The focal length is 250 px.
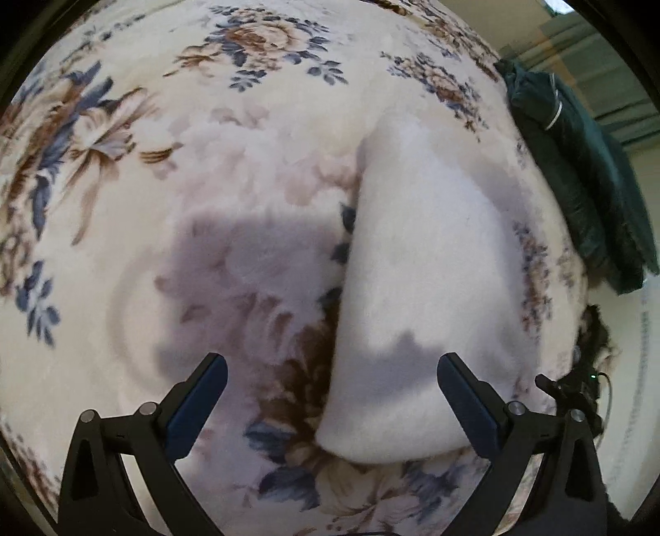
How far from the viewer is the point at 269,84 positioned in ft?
0.58

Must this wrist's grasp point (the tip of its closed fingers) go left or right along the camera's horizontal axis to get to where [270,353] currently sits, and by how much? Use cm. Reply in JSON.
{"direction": "left", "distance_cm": 3.9}

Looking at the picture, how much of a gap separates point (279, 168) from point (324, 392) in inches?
6.57

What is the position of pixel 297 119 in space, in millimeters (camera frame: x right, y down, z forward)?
(-29, -139, 185)

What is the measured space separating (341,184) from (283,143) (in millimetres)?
58

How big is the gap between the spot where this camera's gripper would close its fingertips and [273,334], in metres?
0.05

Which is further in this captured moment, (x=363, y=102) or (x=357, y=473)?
(x=363, y=102)

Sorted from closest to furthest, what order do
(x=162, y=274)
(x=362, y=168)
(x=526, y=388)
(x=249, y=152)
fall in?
1. (x=162, y=274)
2. (x=249, y=152)
3. (x=362, y=168)
4. (x=526, y=388)

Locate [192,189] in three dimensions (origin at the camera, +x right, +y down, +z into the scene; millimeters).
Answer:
(-94, -62, 146)

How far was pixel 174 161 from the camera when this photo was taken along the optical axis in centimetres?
14.0

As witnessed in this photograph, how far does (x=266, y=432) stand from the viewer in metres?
0.15

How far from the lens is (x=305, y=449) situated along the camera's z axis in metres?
0.16

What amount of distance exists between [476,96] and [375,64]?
0.28 metres

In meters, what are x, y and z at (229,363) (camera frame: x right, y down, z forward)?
(-0.064, 0.052, 0.145)

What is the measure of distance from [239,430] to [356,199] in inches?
7.73

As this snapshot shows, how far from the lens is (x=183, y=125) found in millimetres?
143

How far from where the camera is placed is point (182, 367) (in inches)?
5.21

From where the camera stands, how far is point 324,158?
0.631 ft

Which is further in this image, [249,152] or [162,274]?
[249,152]

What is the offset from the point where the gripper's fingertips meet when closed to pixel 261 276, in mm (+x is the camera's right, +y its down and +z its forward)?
(-45, -38, 31)

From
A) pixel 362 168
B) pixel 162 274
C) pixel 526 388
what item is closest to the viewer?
pixel 162 274

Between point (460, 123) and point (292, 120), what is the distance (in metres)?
0.28

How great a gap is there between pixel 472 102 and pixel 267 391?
21.76 inches

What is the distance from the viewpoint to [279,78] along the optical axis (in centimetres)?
18.2

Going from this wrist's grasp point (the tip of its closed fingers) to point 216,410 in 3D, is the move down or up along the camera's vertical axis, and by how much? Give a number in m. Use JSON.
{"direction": "down", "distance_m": 0.048}

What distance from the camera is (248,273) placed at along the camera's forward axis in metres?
0.16

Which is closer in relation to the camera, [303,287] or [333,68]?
[303,287]
